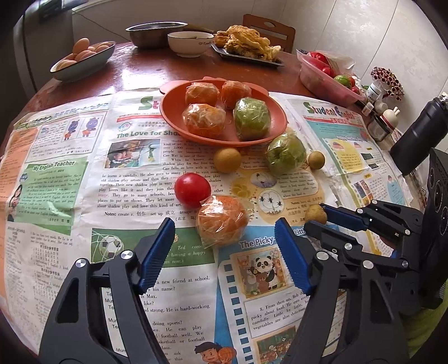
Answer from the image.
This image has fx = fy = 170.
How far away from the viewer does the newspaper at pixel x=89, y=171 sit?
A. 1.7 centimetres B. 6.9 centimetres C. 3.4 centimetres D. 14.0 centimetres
D.
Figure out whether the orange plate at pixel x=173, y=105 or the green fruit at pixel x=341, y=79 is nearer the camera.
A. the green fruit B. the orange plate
B.
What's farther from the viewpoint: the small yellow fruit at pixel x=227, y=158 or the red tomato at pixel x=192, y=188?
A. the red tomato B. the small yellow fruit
B.
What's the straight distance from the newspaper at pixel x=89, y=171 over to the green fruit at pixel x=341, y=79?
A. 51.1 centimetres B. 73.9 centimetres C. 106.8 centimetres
A.
